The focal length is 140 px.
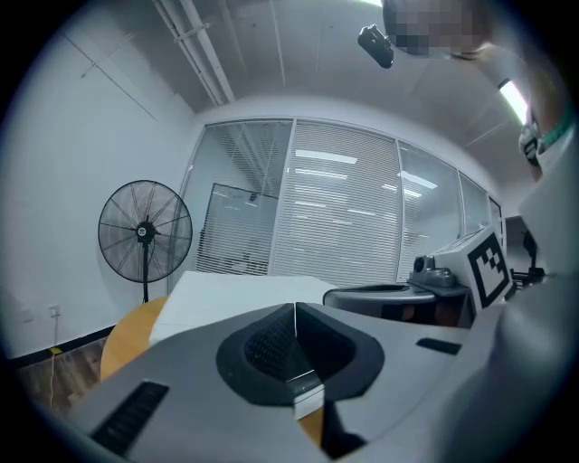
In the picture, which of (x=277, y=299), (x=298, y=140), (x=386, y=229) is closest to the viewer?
(x=277, y=299)

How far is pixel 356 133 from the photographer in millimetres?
1101

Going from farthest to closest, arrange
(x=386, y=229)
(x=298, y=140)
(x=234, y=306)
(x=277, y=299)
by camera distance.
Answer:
(x=298, y=140) > (x=386, y=229) > (x=277, y=299) > (x=234, y=306)

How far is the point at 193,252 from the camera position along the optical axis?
1.173 meters

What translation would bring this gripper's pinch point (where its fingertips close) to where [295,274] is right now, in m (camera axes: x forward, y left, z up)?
(0.920, -0.026, -0.275)

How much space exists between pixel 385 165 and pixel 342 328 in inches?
58.01

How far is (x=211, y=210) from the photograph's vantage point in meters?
1.183

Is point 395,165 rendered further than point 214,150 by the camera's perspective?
No

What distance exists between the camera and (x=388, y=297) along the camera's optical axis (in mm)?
98

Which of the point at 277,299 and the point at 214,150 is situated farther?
the point at 214,150

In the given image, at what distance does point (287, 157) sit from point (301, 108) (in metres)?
0.666

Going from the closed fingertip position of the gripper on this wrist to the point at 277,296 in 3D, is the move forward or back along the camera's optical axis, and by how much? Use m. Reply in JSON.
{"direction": "forward", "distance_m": 0.163}

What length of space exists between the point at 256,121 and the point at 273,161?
0.575m

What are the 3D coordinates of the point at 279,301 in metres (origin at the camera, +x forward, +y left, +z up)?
(0.247, 0.023, -0.135)

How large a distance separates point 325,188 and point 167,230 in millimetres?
1416

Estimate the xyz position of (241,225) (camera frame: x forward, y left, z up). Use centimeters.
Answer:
(113.8, 43.0, 5.6)

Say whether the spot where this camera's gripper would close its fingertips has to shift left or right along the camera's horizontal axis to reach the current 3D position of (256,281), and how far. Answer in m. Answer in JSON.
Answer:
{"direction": "left", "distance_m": 0.101}

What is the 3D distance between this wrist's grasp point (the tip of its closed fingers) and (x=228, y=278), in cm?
28.9

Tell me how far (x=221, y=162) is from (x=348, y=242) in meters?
1.419

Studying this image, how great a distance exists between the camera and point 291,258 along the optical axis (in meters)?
1.042

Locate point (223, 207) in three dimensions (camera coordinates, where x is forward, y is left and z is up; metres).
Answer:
(1.170, 0.624, 0.227)

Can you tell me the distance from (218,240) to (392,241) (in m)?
1.514

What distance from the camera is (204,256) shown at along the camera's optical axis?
1.154 meters

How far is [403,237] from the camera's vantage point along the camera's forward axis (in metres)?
0.985

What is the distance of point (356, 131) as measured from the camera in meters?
1.103

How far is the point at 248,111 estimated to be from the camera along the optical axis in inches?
47.23

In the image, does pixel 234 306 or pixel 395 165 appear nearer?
pixel 234 306
